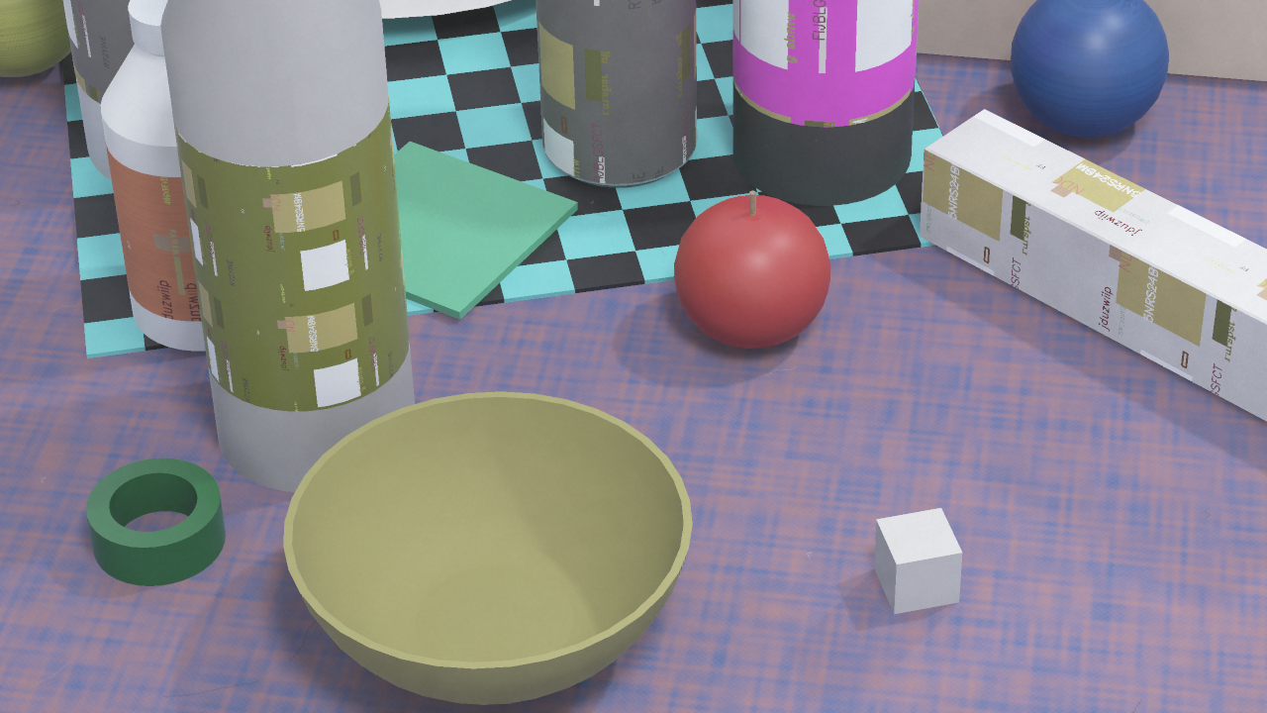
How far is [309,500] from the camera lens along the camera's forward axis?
3.503 feet

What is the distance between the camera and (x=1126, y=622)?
3.538 ft

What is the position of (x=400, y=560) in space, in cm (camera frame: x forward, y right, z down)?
(109.6, -8.4, 7.3)

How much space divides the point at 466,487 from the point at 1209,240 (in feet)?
0.99

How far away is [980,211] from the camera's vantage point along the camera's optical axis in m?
1.22

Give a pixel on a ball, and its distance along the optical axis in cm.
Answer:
(1089, 63), 126.2 cm

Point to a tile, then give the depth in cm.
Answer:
(465, 227), 125.7 cm

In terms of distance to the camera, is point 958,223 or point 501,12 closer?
point 958,223

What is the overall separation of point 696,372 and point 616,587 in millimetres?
136

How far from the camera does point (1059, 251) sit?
1.19 metres

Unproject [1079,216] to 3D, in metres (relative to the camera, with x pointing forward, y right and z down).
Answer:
(1.185, 0.173, -0.054)

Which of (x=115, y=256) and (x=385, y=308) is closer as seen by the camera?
(x=385, y=308)

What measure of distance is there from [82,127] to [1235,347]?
508 mm

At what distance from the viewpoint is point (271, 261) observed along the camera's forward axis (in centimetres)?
107.1

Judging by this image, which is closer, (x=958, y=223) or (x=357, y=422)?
(x=357, y=422)

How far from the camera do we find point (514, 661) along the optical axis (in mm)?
998

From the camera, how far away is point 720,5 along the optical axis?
1.39 meters

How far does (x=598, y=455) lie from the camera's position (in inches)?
43.23

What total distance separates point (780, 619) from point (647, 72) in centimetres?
26.8
